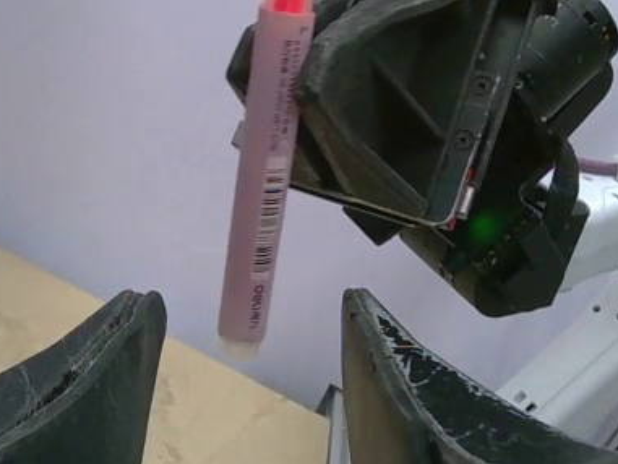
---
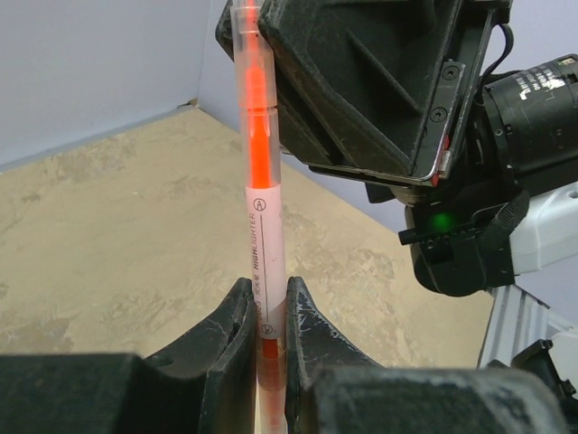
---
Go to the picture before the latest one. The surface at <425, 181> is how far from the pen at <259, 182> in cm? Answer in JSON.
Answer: {"estimate_cm": 6.9}
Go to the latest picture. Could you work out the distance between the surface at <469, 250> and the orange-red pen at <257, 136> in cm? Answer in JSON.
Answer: {"estimate_cm": 18.9}
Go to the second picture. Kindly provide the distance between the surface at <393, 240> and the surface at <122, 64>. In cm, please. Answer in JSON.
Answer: {"estimate_cm": 57.1}
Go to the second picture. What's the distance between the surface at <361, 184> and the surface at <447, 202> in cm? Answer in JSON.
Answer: {"estimate_cm": 50.8}
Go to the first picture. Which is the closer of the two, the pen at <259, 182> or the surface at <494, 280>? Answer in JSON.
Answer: {"estimate": "pen at <259, 182>"}
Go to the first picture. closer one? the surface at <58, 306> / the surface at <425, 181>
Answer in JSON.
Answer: {"estimate": "surface at <425, 181>"}
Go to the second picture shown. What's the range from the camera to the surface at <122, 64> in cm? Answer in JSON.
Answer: {"estimate_cm": 68.3}
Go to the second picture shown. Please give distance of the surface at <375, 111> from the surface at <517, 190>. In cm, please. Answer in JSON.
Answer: {"estimate_cm": 14.1}
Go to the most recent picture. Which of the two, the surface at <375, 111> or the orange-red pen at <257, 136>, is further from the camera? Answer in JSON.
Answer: {"estimate": "surface at <375, 111>"}
